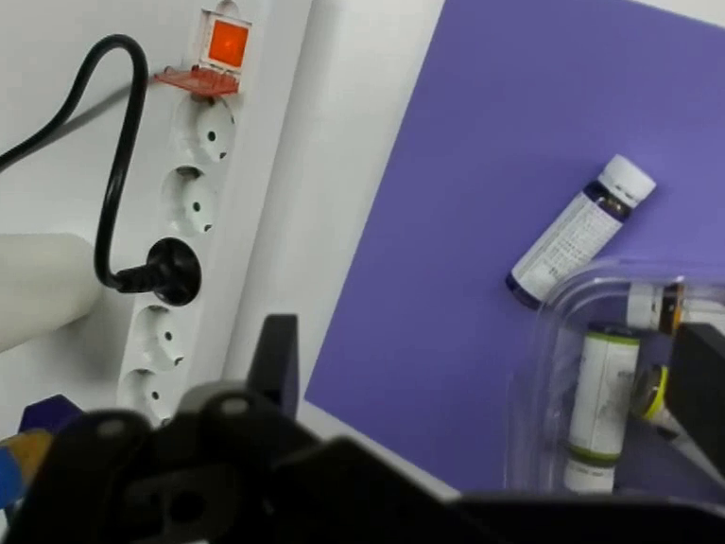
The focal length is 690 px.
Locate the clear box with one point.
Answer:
(551, 404)

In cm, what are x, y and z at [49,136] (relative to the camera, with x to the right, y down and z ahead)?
(-22.0, -9.5, 48.5)

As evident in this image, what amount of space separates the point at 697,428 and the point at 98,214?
423mm

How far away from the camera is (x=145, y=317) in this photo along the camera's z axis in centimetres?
42.5

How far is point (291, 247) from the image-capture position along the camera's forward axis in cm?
41.5

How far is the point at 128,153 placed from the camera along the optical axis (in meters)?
0.322

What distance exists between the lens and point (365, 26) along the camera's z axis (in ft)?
1.226

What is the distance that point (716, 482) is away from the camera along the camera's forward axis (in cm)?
33.0

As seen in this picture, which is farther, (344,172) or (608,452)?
(344,172)

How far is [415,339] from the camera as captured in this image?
1.274ft

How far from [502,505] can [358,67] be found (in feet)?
1.043

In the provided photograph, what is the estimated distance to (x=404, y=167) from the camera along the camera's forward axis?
37.5 centimetres

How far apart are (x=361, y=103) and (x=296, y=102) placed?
1.64 inches

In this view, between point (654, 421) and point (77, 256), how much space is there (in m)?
0.371

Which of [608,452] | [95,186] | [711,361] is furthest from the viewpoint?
[95,186]

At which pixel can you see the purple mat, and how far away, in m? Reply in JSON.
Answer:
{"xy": [526, 111], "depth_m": 0.343}

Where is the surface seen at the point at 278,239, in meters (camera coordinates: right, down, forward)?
(-0.051, -0.019, 0.418)

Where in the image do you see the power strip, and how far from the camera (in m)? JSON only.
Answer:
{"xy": [251, 149], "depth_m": 0.390}

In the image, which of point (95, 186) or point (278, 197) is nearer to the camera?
point (278, 197)

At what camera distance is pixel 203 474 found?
112mm
